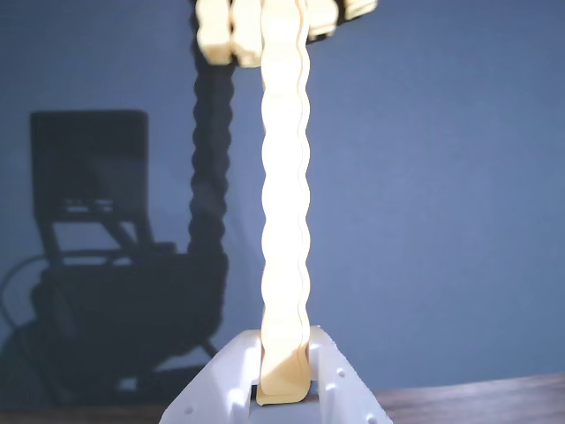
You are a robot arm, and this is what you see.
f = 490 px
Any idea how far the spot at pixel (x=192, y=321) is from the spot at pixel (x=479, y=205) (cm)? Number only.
12.6
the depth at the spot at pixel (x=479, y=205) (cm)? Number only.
18.5
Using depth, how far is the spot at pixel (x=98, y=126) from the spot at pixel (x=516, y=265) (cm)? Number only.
18.4
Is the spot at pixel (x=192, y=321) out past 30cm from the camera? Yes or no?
No.
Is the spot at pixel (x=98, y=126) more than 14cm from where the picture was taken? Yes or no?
Yes.
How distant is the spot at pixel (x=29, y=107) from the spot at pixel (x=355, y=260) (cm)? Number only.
16.2
